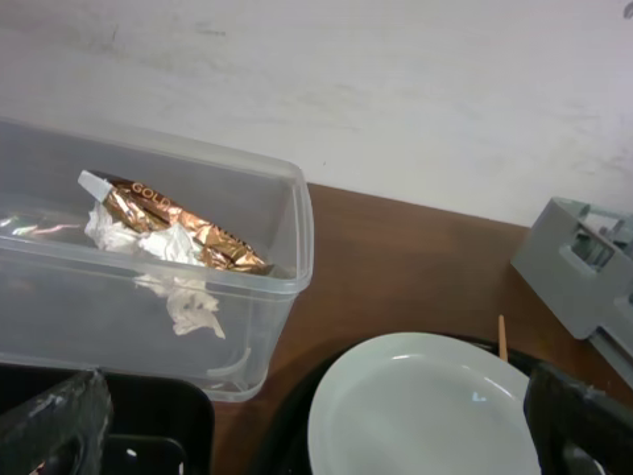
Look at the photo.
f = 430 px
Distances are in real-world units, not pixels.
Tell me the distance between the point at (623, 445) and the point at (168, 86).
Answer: I'd say 589 mm.
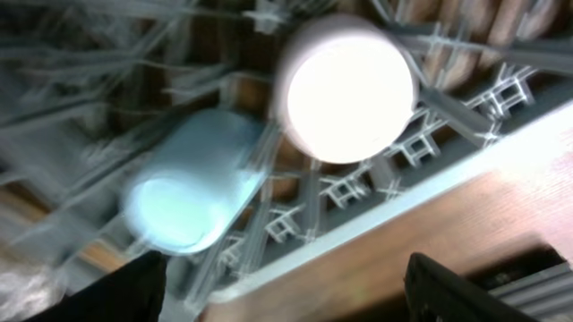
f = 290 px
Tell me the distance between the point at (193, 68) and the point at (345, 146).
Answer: I'd say 139 mm.
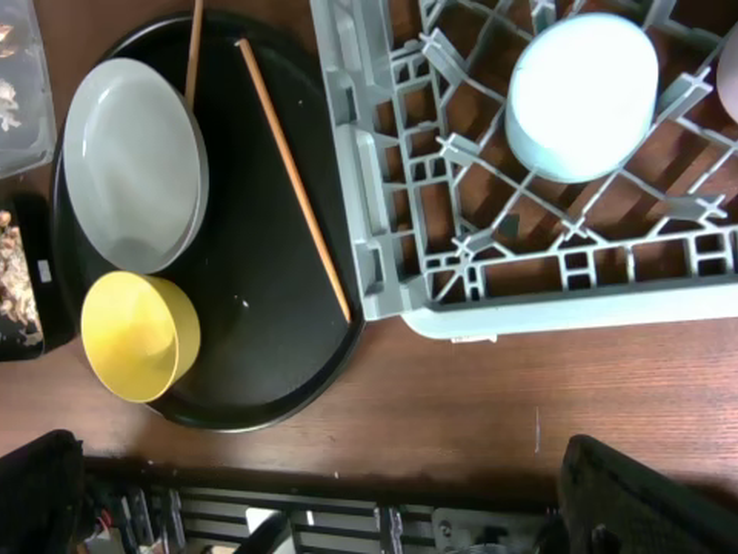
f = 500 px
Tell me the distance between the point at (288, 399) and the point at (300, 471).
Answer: I'd say 71 mm.
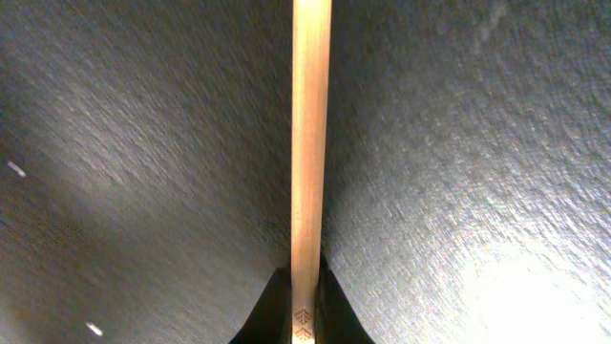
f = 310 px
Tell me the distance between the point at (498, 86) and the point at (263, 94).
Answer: I'd say 57 mm.
